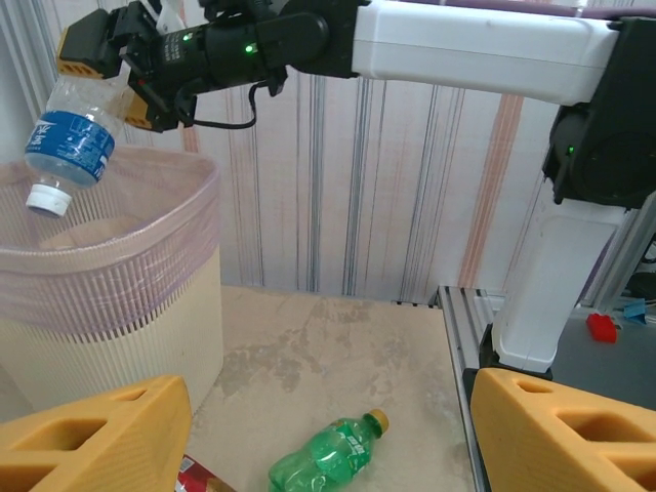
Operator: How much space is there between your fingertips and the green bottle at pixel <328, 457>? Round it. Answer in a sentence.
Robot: The green bottle at pixel <328, 457> lies roughly 38 centimetres from the fingertips.
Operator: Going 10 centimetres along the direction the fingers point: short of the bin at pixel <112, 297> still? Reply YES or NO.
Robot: YES
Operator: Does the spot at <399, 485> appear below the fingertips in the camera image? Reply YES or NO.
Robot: YES.
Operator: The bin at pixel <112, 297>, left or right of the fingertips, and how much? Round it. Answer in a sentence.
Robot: With respect to the gripper tips, the lateral displacement of the bin at pixel <112, 297> is 19 centimetres left.
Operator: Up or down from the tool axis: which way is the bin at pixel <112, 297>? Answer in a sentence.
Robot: In the end effector's frame, pointing straight at the bin at pixel <112, 297> requires the gripper to move down.
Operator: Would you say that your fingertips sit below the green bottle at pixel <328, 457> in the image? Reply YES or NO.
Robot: NO.
